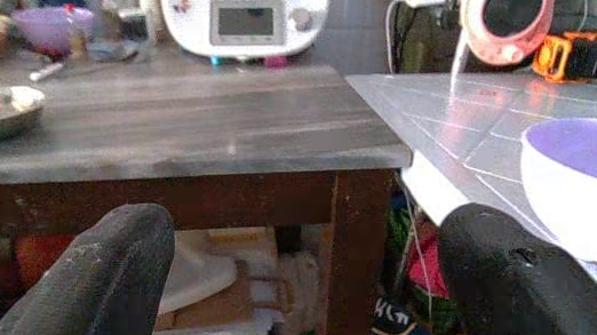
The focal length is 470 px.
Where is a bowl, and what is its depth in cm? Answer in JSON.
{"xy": [583, 156], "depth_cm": 29.1}
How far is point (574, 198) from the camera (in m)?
0.230
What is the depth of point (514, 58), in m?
0.688
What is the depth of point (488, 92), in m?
0.625
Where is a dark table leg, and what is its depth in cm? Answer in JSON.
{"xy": [357, 232], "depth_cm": 47.3}
